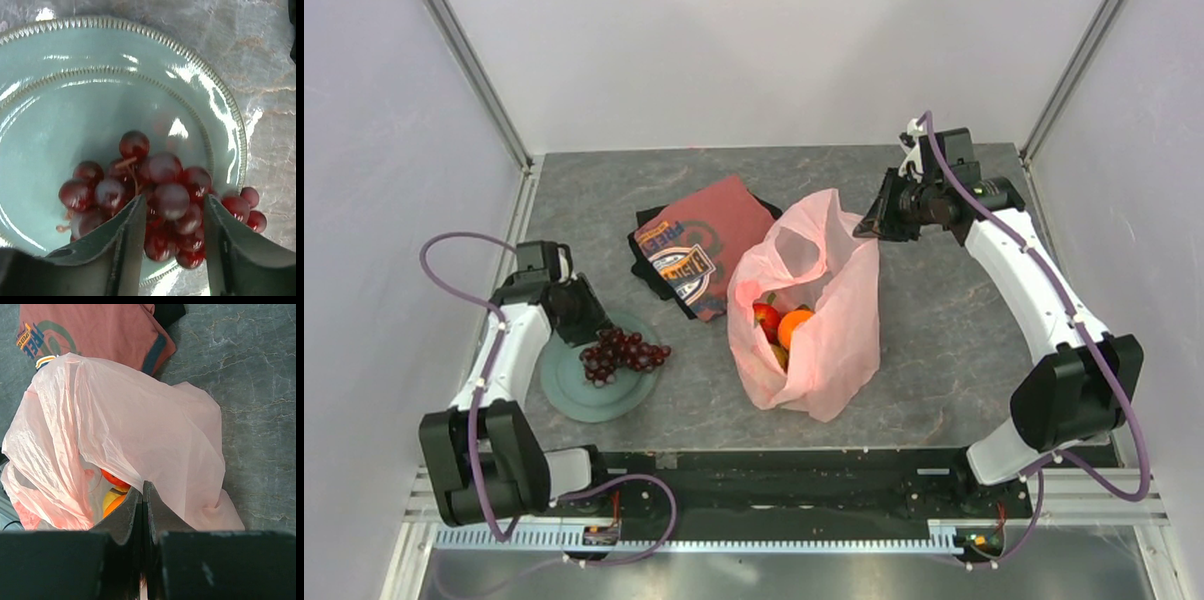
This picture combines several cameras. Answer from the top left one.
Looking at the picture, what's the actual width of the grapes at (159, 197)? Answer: 1.8 cm.
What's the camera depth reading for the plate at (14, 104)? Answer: 16.0 cm.
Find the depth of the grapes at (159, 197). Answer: 14.6 cm.
